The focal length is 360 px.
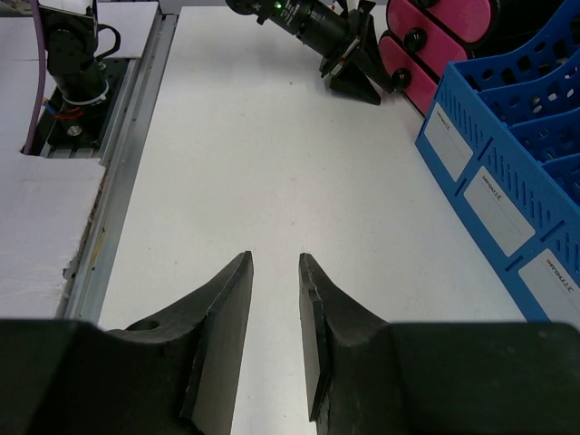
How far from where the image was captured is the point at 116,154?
1.606 feet

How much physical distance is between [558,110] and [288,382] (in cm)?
43.9

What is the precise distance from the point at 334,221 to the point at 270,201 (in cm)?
8.3

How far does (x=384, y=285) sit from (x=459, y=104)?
0.697 ft

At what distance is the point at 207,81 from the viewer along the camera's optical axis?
0.571 meters

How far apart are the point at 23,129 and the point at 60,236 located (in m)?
0.218

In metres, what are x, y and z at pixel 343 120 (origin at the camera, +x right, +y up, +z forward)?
(0.079, 0.152, 0.523)

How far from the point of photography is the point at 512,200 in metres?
0.342

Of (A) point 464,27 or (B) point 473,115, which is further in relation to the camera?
(A) point 464,27

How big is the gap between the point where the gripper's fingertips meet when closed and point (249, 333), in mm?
224

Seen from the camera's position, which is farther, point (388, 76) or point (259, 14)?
point (388, 76)

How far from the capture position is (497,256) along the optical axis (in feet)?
1.250

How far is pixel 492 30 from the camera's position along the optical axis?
38.1 centimetres

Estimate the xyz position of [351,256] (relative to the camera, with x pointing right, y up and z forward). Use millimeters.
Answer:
(68, -38, 398)

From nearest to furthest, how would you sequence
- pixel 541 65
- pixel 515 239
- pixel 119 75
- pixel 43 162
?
pixel 515 239 < pixel 541 65 < pixel 43 162 < pixel 119 75

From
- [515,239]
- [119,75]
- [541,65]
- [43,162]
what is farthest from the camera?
[119,75]

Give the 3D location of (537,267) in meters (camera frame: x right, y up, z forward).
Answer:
(0.233, -0.042, 0.331)

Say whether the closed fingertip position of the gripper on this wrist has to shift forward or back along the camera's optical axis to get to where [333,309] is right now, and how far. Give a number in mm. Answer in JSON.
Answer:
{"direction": "back", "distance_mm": 61}

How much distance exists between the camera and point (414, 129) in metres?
0.514

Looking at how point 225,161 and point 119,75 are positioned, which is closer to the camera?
point 225,161

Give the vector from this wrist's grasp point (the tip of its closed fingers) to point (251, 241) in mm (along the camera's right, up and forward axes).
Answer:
(-38, -5, 259)

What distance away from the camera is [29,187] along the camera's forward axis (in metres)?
0.447

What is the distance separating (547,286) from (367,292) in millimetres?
165

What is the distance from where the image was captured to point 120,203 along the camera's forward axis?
0.442m

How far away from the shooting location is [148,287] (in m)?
0.375

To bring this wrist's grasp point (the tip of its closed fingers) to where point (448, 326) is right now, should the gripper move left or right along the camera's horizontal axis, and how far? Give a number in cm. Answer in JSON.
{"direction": "right", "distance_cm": 2.2}

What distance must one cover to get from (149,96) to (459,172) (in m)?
0.471
